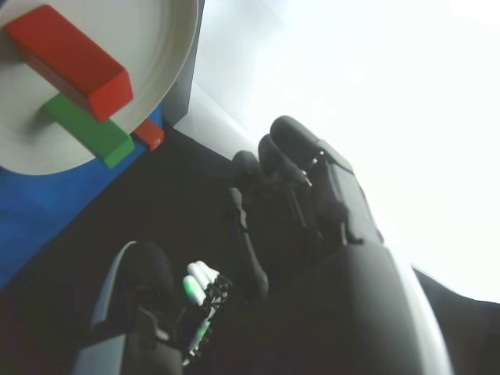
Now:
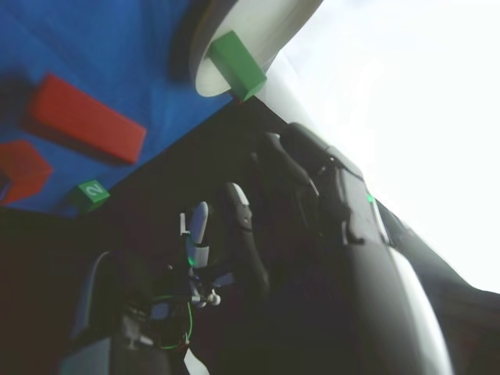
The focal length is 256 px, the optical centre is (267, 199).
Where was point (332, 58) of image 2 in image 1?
[249, 83]
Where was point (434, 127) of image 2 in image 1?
[377, 141]
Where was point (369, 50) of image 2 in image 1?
[284, 69]
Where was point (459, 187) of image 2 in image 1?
[421, 199]
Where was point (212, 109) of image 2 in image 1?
[124, 162]
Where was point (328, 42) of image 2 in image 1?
[239, 67]
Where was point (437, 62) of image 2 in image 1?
[358, 71]
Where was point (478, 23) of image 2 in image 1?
[391, 20]
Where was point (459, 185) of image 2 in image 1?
[421, 197]
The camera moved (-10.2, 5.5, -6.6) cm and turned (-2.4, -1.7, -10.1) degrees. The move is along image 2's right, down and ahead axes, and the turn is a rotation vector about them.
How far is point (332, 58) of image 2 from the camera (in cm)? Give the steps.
In image 1: (249, 83)
Lens distortion: small
Corrected for the turn = (249, 83) rotated by (2.4, 1.7, 10.1) degrees = (278, 69)
Disparity in x = 278 − 332 = -54 px
Pixels from centre = 278 − 267 = 11 px
Depth = (focal length × move right − pixels from centre × move ahead) / disparity = (256 × (-10.2) − 11 × (-6.6)) / (-54) = (-2611.2 − (-72.6)) / (-54) = -2538.6 / (-54) = 47.0 cm
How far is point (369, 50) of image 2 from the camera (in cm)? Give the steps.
In image 1: (284, 69)
Lens distortion: small
Corrected for the turn = (284, 69) rotated by (2.4, 1.7, 10.1) degrees = (316, 61)
Disparity in x = 316 − 369 = -53 px
Pixels from centre = 316 − 267 = 49 px
Depth = (focal length × move right − pixels from centre × move ahead) / disparity = (256 × (-10.2) − 49 × (-6.6)) / (-53) = (-2611.2 − (-323.4)) / (-53) = -2287.8 / (-53) = 43.2 cm
